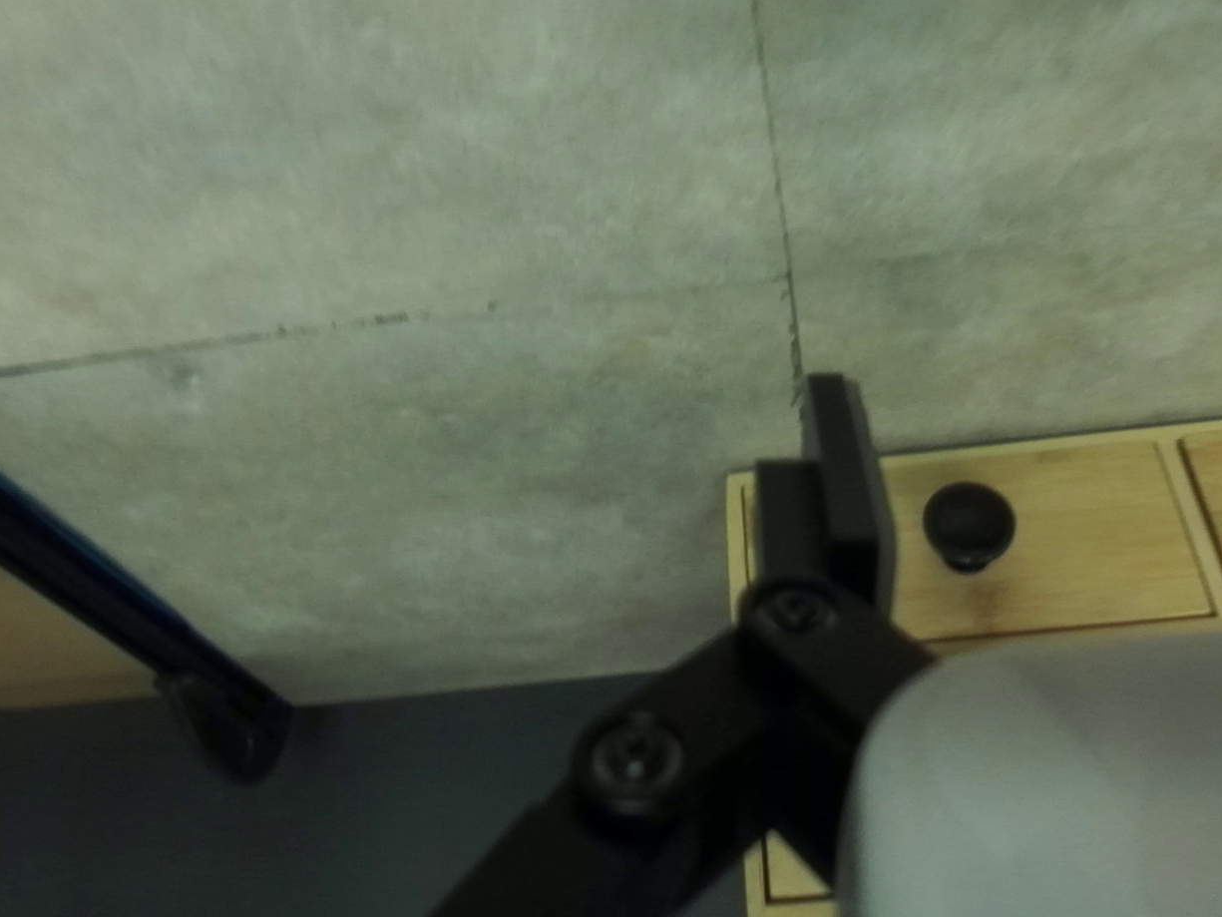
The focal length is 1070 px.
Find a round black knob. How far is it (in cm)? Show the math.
Location: (965, 514)
Opposite edges: (942, 488), (997, 558)
Size in the image = √((997 - 942)² + (558 - 488)²) = 89 px
Actual size ≈ 2.9 cm
Depth = focal length × actual size / size in the image = 1070 × 2.9 / 89 = 34.9 cm
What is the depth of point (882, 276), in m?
0.334
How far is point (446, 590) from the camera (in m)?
0.493
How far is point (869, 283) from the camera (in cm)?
33.7
